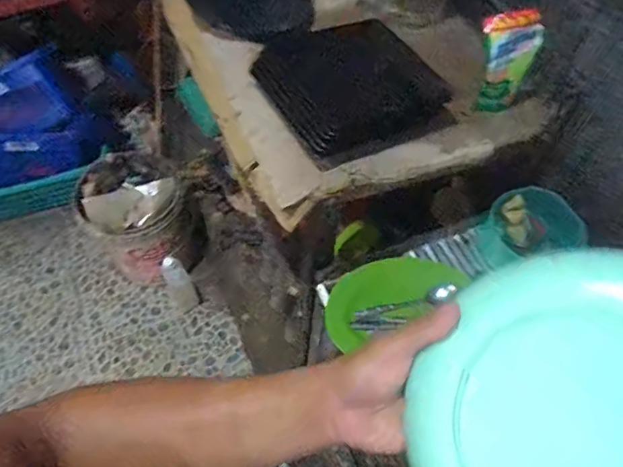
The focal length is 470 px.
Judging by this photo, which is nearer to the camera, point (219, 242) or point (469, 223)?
point (469, 223)

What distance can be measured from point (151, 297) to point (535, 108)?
1.27 metres

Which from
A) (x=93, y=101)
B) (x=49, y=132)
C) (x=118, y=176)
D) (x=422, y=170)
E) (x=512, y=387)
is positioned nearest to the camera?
(x=512, y=387)

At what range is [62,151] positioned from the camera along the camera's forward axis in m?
1.67

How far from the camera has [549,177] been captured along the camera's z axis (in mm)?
735

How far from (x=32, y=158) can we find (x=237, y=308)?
89.7cm

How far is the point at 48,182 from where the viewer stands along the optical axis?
1.69 metres

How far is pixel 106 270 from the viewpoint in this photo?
1.64 m

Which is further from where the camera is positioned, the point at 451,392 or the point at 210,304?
the point at 210,304

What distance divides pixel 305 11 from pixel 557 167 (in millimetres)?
496

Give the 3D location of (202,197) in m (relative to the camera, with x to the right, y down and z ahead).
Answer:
(-0.368, -0.121, 1.581)

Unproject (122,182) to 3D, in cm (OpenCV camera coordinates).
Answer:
(-59.6, -16.0, 148.0)

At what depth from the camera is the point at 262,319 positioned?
4.937 ft

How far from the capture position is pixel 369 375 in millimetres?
353

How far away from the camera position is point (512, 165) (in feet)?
2.52

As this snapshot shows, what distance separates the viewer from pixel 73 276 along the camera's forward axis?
1.63 metres

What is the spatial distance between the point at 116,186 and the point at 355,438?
4.361 ft

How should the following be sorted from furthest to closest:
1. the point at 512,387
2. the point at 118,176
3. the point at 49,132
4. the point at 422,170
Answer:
the point at 49,132
the point at 118,176
the point at 422,170
the point at 512,387

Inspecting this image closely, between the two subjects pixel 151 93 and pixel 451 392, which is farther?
pixel 151 93

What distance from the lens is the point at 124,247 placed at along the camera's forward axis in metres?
1.37

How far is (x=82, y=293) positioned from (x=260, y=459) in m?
1.39

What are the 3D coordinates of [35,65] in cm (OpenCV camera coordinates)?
(-87.1, -52.9, 148.3)

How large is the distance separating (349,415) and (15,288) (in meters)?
1.63
